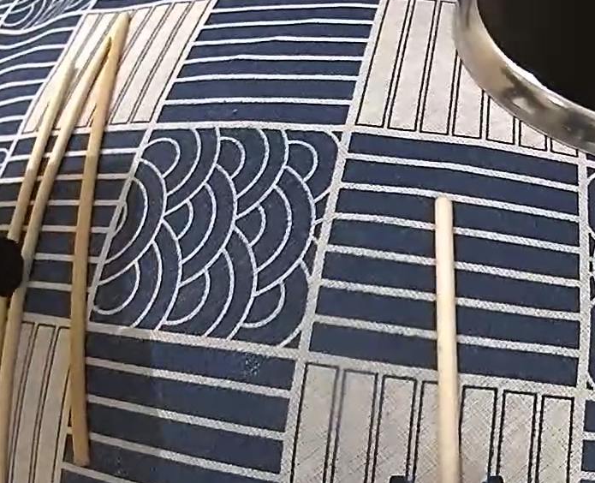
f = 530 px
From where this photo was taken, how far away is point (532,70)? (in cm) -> ~15.3 cm
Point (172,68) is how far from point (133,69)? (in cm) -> ~2.0 cm
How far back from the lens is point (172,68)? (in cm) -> ~20.2 cm
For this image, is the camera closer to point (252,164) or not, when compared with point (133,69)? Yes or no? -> yes
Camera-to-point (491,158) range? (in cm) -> ~15.5 cm
